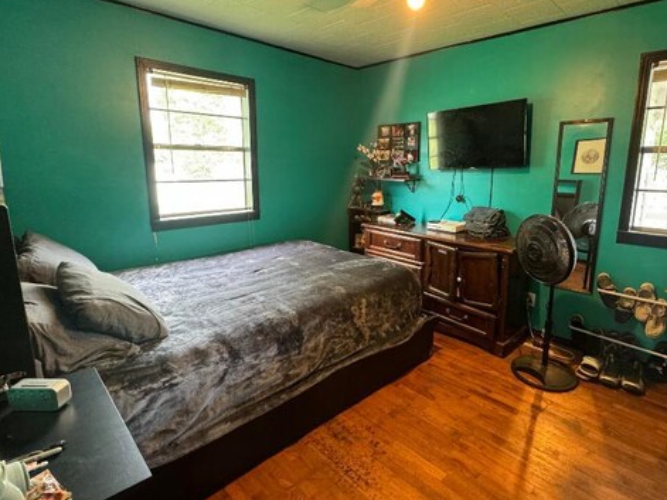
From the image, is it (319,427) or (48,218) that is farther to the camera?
(48,218)

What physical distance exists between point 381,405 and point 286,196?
7.84ft

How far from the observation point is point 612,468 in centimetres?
171

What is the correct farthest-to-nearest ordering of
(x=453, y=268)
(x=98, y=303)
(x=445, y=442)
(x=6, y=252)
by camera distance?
(x=453, y=268) > (x=445, y=442) > (x=98, y=303) > (x=6, y=252)

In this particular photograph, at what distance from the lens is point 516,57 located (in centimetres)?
284

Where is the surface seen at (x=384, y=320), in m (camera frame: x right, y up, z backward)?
(0.36, -0.47, -2.42)

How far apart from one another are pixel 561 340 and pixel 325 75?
11.7 ft

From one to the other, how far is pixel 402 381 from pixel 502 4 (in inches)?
109

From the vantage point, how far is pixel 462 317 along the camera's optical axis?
9.91ft

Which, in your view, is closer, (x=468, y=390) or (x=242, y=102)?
(x=468, y=390)

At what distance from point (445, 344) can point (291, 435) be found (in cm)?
156

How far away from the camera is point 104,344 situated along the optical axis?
1.60m

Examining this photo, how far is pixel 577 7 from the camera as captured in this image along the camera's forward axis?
2324 mm

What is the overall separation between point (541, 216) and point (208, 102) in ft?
9.75

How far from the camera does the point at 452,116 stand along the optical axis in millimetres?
3257

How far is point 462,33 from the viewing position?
2.94 meters

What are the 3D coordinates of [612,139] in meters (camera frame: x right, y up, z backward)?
(2.08, 0.82, -2.39)

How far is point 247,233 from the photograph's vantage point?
3721mm

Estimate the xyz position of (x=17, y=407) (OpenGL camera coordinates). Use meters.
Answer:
(-0.94, -0.47, -1.25)

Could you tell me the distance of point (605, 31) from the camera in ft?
7.66

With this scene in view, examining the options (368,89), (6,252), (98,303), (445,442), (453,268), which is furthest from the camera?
(368,89)

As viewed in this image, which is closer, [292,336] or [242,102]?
[292,336]

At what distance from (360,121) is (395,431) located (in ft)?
11.4
